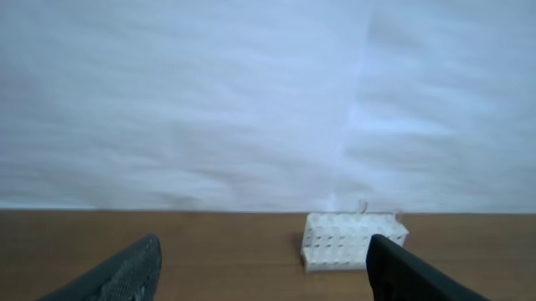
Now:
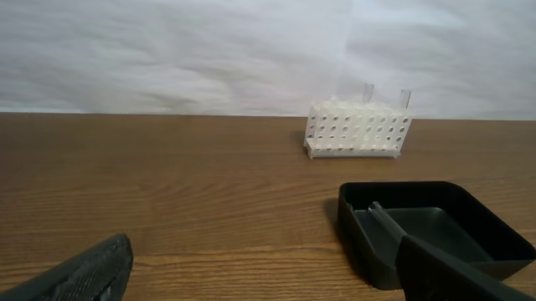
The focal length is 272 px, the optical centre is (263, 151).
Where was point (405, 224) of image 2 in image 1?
out of view
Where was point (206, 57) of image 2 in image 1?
[210, 161]
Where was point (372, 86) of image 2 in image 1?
[370, 185]
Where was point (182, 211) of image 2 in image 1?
out of view
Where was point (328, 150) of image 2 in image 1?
[324, 264]
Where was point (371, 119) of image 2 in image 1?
[365, 237]
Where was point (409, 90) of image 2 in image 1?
[407, 189]
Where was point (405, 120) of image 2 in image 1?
[399, 237]
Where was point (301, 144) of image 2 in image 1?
[298, 252]
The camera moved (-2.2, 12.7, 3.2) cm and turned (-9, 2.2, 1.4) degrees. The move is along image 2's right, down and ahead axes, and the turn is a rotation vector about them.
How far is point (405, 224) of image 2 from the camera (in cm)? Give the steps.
Match in image 1: out of view, so can't triangulate
Depth by eye ≈ 36.1 cm
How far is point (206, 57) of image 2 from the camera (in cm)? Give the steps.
Match in image 1: (210, 161)
Lens distortion: small
Corrected for the turn = (210, 161) rotated by (9, -2.2, -1.4) degrees = (198, 119)
Shift in y = 119 - 57 = 62 px
Pixels from centre = 119 - 151 = -32 px
Depth = (focal length · move down - pixels from centre · move ahead) / shift = (272 · 12.7 - (-32) · 3.2) / 62 = (3454.4 - (-102.4)) / 62 = 3556.8 / 62 = 57.4 cm
